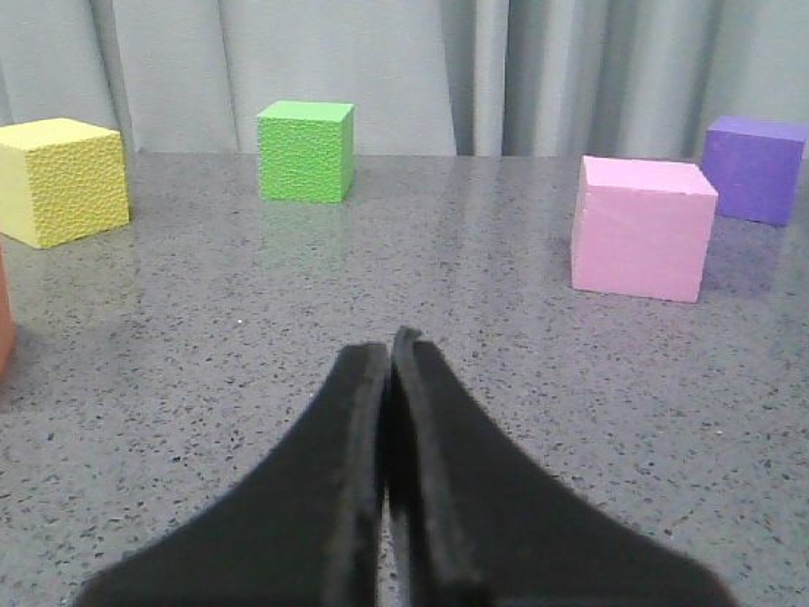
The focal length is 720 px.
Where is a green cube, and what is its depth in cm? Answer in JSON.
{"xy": [306, 138], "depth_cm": 49.7}
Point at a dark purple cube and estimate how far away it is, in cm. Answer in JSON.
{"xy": [752, 160], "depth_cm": 48.9}
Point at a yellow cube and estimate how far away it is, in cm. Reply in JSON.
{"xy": [53, 174], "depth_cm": 41.1}
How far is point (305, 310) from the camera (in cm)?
35.3
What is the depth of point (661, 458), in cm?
25.6
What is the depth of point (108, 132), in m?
0.437
